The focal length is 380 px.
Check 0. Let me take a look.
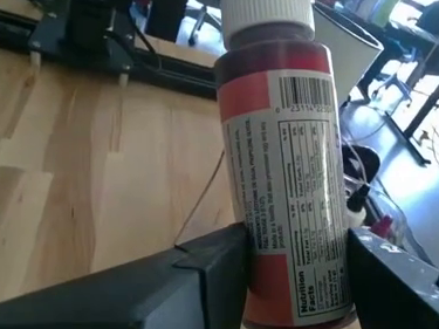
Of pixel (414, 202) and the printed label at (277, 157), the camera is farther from pixel (414, 202).
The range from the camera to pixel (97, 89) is 20.3 inches.
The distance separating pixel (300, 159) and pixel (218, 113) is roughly 19.1 inches.
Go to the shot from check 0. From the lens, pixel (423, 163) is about 110.5 inches away.
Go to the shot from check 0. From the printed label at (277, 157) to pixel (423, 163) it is 123.6 inches.
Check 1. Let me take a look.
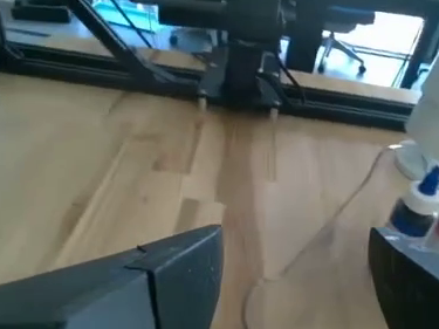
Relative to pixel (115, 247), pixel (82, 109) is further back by 7.4 inches.
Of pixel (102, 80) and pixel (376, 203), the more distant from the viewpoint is pixel (102, 80).
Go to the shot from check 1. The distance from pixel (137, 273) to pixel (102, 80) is 22.3 inches.
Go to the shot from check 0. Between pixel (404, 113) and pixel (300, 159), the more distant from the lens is pixel (404, 113).
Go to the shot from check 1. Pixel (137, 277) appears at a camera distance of 2.4 inches.
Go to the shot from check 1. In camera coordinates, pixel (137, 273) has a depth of 2.5 inches.
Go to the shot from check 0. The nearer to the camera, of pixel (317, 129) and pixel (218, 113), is pixel (317, 129).
